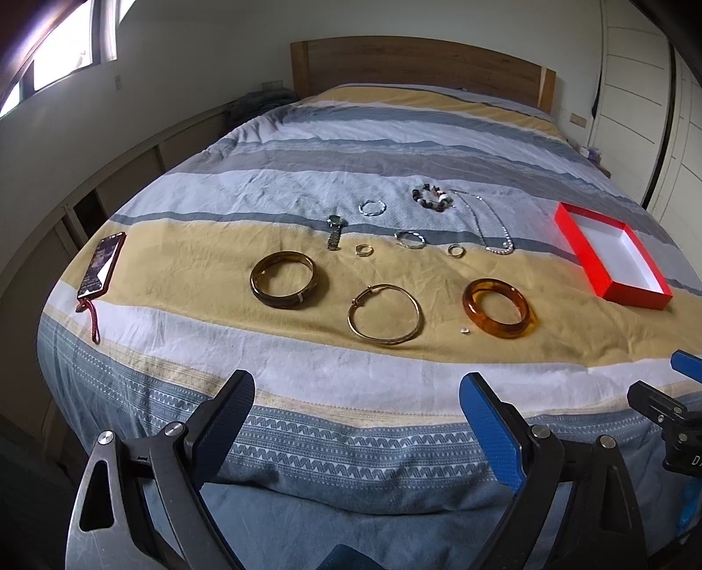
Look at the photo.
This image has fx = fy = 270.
depth check: the point at (259, 252) vs the point at (356, 429), which is farther
Answer in JSON.
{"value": "point at (259, 252)"}

depth check: the point at (235, 94) vs the point at (246, 485), which is farther
Answer in JSON.
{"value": "point at (235, 94)"}

depth check: the point at (366, 524) vs the point at (546, 255), which is farther
Answer in JSON.
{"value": "point at (546, 255)"}

